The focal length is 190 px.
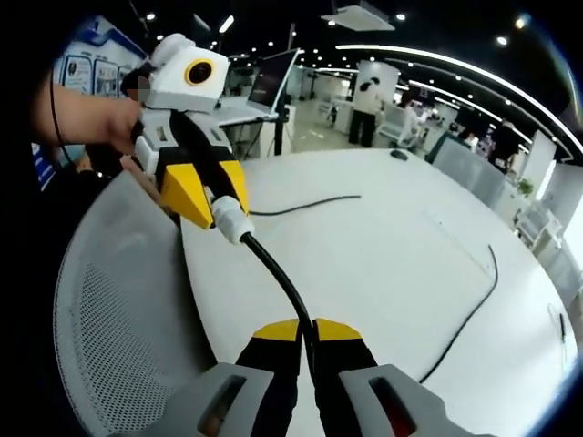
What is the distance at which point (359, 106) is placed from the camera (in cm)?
299.0

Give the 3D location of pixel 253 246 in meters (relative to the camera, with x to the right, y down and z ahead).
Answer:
(-0.026, 0.011, 0.104)

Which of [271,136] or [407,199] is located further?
[271,136]

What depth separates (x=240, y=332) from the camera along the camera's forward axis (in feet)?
0.708

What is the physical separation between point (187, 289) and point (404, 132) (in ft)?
10.209

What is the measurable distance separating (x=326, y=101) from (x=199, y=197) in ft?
17.812

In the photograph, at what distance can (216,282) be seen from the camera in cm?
26.7

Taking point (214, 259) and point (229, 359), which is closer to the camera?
point (229, 359)

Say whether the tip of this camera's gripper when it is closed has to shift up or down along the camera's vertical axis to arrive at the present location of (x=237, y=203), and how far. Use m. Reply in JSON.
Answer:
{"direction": "up", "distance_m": 0.076}

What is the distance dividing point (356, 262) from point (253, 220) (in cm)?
21.4

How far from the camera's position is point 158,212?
1.001 ft

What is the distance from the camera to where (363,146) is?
10.925 feet

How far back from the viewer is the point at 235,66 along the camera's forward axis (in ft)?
11.696

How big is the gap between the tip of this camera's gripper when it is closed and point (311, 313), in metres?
0.138

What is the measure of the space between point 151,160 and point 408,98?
372.7 centimetres

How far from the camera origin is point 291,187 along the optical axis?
1.623 feet

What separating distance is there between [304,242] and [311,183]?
0.225m

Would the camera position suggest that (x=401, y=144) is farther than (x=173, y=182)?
Yes

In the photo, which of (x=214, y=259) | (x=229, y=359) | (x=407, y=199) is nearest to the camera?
(x=229, y=359)

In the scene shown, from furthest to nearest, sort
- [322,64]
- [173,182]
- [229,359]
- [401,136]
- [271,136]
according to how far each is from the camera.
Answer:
[322,64] > [401,136] > [271,136] > [229,359] > [173,182]

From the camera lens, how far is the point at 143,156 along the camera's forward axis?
0.089 m

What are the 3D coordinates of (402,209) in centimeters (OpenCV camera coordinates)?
(28.0, -4.6, 47.7)

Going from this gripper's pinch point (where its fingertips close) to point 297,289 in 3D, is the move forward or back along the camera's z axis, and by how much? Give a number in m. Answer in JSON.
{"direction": "forward", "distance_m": 0.151}

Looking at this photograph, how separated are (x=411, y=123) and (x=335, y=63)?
3.861 meters

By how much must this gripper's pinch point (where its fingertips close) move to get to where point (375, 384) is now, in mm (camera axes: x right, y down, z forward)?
(22, -8, -80)

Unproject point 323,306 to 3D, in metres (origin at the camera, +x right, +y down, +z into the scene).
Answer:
(0.034, 0.114, 0.259)

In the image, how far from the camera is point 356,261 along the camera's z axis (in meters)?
0.328
